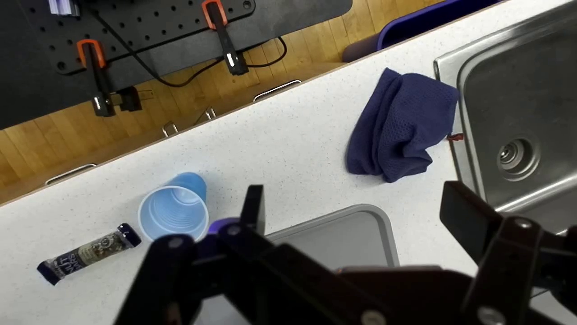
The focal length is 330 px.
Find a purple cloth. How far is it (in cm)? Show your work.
Pixel: (407, 115)
Opposite edges: (382, 176), (425, 76)
Apparent size = √((425 − 382)² + (176 − 76)²) = 109 px
Actual size ≈ 17.8 cm
Distance from the camera = focal length × actual size / apparent size = 330 × 17.8 / 109 = 53.9 cm
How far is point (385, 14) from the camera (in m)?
1.39
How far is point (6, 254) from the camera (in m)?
0.55
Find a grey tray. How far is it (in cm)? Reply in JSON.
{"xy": [345, 238], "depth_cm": 62.6}
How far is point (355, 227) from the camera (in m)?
0.62
